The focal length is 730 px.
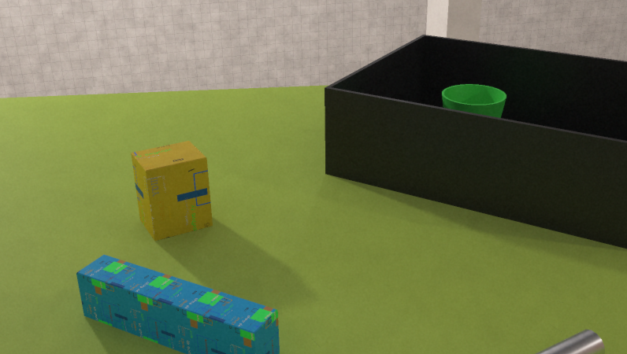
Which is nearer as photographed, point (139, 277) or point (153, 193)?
point (139, 277)

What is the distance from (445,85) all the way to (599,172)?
0.418 m

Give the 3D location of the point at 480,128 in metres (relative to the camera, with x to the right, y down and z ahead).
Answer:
(0.188, -0.055, 0.818)

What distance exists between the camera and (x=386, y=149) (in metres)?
0.897

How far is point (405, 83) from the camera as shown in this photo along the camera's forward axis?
1108 millimetres

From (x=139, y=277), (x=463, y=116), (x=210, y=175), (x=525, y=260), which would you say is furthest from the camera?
(x=210, y=175)

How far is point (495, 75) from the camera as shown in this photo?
1.095 meters

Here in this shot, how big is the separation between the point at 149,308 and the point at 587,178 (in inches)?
18.55

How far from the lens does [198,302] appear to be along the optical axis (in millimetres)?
620

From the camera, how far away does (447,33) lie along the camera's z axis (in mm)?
2113

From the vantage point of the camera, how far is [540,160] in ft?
2.605

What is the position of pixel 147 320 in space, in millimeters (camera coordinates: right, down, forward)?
(-146, 127, 642)

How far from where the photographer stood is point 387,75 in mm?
1048

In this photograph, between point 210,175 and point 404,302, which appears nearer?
point 404,302

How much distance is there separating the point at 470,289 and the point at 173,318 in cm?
29.0

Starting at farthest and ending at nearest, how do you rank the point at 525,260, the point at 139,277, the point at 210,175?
the point at 210,175, the point at 525,260, the point at 139,277

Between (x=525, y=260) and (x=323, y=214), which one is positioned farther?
(x=323, y=214)

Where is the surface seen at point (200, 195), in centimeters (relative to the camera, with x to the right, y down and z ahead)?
(-12.7, 2.1, 81.7)

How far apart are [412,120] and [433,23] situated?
149.0 centimetres

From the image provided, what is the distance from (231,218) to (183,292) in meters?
0.229

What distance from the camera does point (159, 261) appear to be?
0.773 m

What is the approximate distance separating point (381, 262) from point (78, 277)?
0.995ft

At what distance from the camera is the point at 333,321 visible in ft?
2.211
